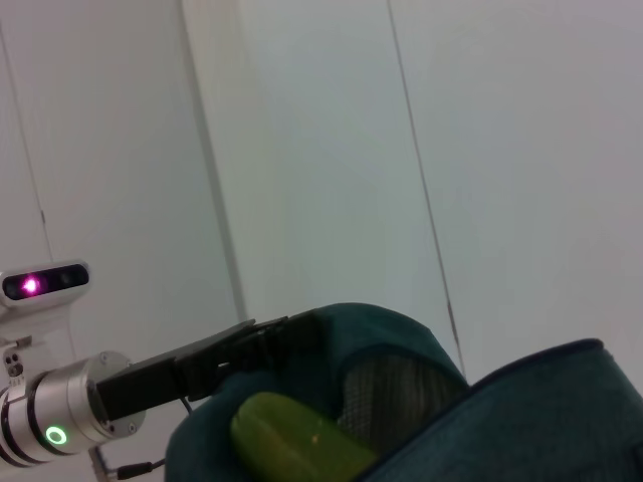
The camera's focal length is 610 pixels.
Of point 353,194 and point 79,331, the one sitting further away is point 79,331.
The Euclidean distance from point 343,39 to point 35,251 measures 34.7 in.
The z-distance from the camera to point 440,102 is 23.8 in.
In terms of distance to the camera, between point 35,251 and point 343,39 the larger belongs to point 35,251.
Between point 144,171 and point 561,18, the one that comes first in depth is point 561,18.
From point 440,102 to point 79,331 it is 40.4 in.
